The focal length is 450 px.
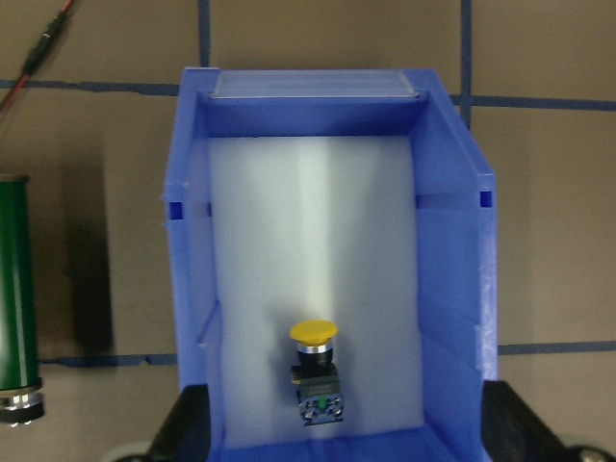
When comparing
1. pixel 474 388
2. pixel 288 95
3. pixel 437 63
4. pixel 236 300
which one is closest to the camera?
pixel 474 388

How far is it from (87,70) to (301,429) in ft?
1.185

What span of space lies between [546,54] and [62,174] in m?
0.456

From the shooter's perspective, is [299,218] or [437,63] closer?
[299,218]

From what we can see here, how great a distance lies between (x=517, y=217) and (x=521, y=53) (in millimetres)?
155

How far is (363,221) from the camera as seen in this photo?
38.8 cm

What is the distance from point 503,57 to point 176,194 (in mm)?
336

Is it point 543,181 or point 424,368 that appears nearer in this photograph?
point 424,368

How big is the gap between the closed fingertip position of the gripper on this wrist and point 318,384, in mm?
204

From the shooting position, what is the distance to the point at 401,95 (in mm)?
345

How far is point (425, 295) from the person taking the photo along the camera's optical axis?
379mm

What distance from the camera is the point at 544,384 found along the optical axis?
0.441 meters

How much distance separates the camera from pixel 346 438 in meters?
0.393

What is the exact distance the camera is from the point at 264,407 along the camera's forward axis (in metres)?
0.384

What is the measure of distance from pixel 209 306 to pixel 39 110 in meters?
0.228

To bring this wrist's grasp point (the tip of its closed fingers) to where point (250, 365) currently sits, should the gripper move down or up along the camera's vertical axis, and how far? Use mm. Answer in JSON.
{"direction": "down", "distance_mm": 57}

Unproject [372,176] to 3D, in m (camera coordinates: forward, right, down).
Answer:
(0.387, 0.054, -0.047)

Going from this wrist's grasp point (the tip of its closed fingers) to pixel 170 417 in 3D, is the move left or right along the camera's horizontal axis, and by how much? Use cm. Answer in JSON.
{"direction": "left", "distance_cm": 5.0}

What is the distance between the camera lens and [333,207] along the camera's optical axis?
1.262 ft

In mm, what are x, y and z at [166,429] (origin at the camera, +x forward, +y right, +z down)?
(116, -37, 52)

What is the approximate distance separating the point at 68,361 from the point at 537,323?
0.437 m

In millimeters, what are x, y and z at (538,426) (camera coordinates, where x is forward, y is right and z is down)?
(114, 59, 50)

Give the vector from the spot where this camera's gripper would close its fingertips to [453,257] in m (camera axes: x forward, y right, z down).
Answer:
(0.168, 0.093, -0.038)

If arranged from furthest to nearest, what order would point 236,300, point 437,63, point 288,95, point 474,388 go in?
1. point 437,63
2. point 236,300
3. point 288,95
4. point 474,388

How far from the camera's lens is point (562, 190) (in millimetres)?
432

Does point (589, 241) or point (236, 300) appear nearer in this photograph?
point (236, 300)

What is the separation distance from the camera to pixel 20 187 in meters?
0.323
